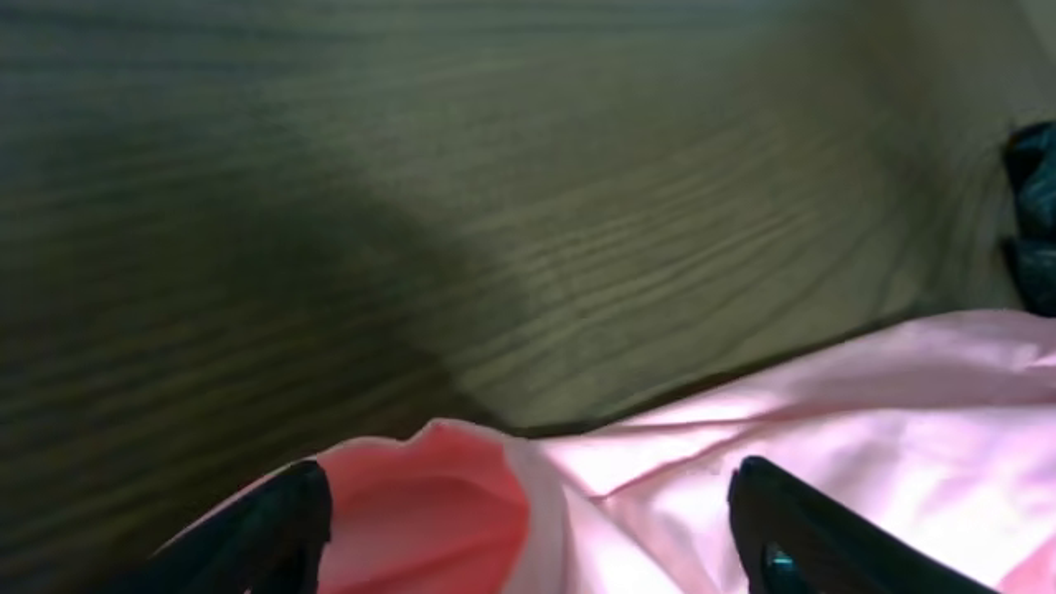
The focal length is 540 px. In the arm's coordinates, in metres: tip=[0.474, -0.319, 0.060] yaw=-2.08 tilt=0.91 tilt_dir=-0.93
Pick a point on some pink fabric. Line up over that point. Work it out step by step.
Pink fabric: pixel (479, 512)
Where the gripper would land: (424, 488)
Gap right in the picture: about 0.015 m
Gap up in the picture: about -0.006 m
Picture right, in the arm's axes = (cos(yaw), sin(yaw)) = (cos(-2.08), sin(-2.08)) = (-0.487, -0.873)
Picture up, in the arm's axes = (-sin(yaw), cos(yaw)) = (0.873, -0.487)
Move = gap right * picture right + gap up * picture up = 0.015 * (-0.487, -0.873) + (-0.006) * (0.873, -0.487) = (-0.013, -0.010) m
Target = tip + move = (0.474, -0.319) + (-0.013, -0.010) = (0.461, -0.329) m
Distance to move = sqrt((-0.013)^2 + (-0.010)^2) = 0.016 m
Already lined up (within 0.02 m)? 0.016 < 0.02, so yes
